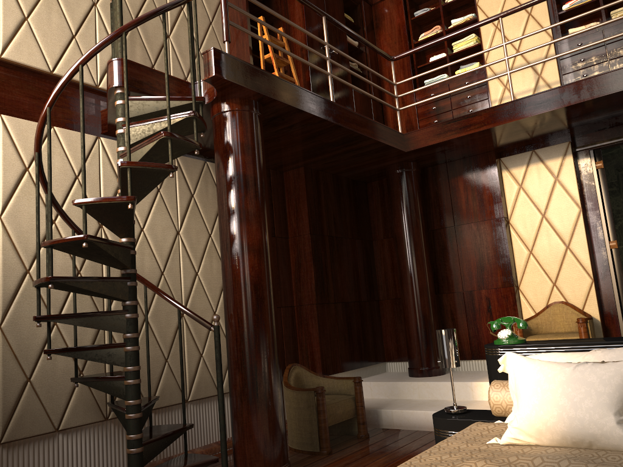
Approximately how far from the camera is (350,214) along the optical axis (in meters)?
5.27

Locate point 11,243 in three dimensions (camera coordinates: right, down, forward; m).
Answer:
(-1.64, 0.05, 2.94)

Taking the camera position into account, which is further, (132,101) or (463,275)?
(463,275)

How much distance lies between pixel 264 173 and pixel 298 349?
198cm

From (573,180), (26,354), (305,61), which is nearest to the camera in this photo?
(26,354)

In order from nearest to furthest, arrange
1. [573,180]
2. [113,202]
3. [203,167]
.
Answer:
[113,202]
[203,167]
[573,180]

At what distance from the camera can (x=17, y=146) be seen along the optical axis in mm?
3057

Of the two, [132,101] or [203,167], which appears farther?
[203,167]

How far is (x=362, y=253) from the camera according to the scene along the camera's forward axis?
5.32m

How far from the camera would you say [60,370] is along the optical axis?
3.03 m

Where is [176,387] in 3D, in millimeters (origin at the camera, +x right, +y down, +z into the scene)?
(-910, 1037, 3627)

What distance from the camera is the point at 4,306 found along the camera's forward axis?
2.86 meters

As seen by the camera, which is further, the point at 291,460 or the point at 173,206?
the point at 173,206

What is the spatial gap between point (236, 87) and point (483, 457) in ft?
7.50

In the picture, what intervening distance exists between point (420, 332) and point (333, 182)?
159 centimetres

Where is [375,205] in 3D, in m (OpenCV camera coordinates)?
(0.66, -0.28, 5.54)

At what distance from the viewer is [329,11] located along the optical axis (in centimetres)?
522

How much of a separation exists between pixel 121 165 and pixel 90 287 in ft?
2.07

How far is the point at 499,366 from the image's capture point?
2573mm

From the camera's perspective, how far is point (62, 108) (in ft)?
11.2

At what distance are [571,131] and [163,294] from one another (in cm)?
349

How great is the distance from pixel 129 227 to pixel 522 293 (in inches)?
135

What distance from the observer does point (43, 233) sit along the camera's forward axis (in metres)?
3.09
